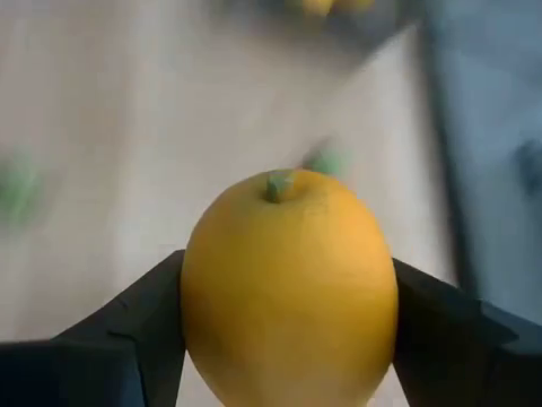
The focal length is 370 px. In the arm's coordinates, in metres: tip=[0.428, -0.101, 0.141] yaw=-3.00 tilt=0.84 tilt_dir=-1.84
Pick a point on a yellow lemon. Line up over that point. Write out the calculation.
Yellow lemon: at (285, 282)
Going straight down, the gripper lands at: (285, 269)
Error right in the picture ≈ -0.017 m
Error up in the picture ≈ -0.011 m
Picture right, in the arm's axes = (cos(yaw), sin(yaw)) = (cos(-3.00), sin(-3.00)) = (-0.990, -0.141)
Picture up, in the arm's axes = (-sin(yaw), cos(yaw)) = (0.141, -0.990)
Move = error right · picture right + error up · picture up = -0.017 · (-0.990, -0.141) + (-0.011) · (0.141, -0.990) = (0.015, 0.013) m
New position = tip + move = (0.428, -0.101) + (0.015, 0.013) = (0.443, -0.088) m
Distance to move = √(0.015² + 0.013²) = 0.01985 m
Lined up before the move (within 0.02 m)? 0.01985 < 0.02, so yes
